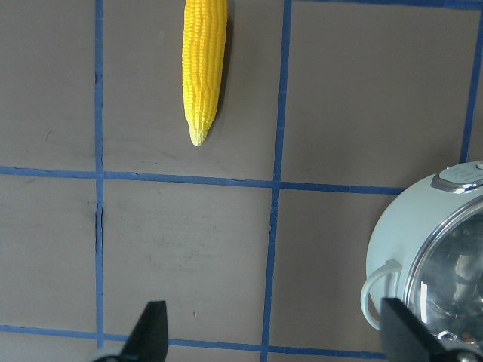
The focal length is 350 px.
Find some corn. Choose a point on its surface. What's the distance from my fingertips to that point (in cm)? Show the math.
Where the fingertips would meet: pixel (270, 307), depth: about 16.0 cm
Corn: pixel (205, 15), depth: about 40.3 cm
Forward = object depth - fingertip depth = 40.3 - 16.0 = 24.3 cm
Right of the fingertips: about -5.7 cm
Down from the fingertips: about -24.9 cm
Distance = sqrt(forward^2 + right^2 + down^2) = sqrt(24.3^2 + (-5.7)^2 + (-24.9)^2) = 35.3 cm
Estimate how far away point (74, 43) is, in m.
0.453
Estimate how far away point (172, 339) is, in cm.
50.4
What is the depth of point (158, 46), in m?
0.451
